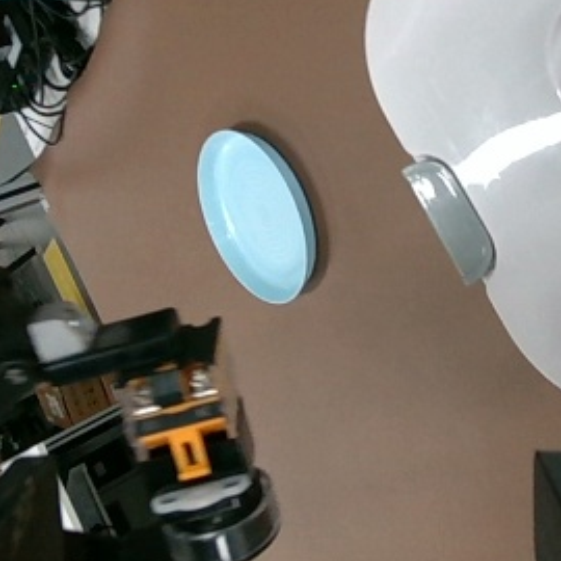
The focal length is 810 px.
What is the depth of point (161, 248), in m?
1.05
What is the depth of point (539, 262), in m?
0.35
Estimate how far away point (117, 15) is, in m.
0.94
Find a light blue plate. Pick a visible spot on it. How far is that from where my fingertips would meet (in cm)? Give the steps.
Where the fingertips would meet: pixel (296, 466), depth ≈ 16.4 cm
Light blue plate: pixel (254, 206), depth ≈ 81.7 cm
Ahead = object depth − fingertip depth = 81.7 − 16.4 = 65.3 cm
Right of the fingertips ≈ -8.6 cm
Down from the fingertips ≈ -2.6 cm
Straight-line distance = √(ahead² + right² + down²) = √(65.3² + (-8.6)² + (-2.6)²) = 65.9 cm
